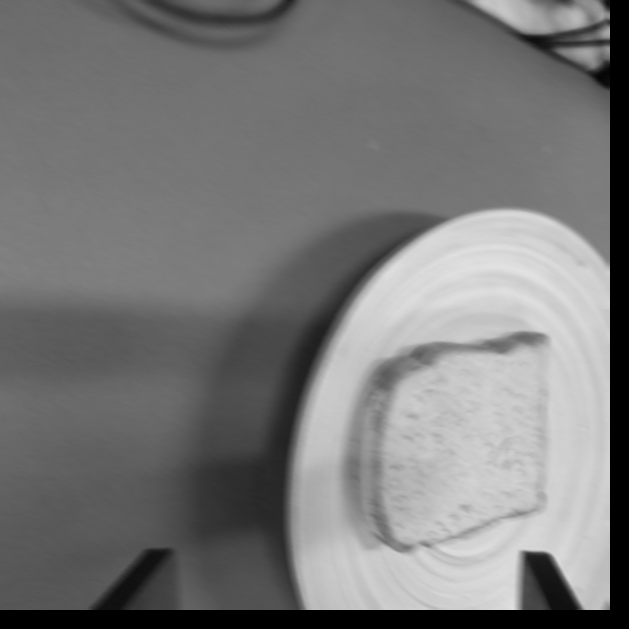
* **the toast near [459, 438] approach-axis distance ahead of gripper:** 0.161 m
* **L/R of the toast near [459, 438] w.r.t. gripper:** right
